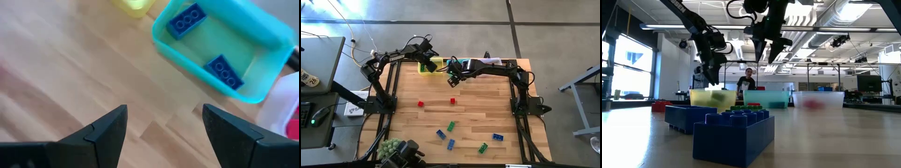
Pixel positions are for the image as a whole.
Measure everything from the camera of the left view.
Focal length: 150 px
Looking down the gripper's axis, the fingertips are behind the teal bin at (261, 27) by 6.5 inches.
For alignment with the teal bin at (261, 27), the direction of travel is right.
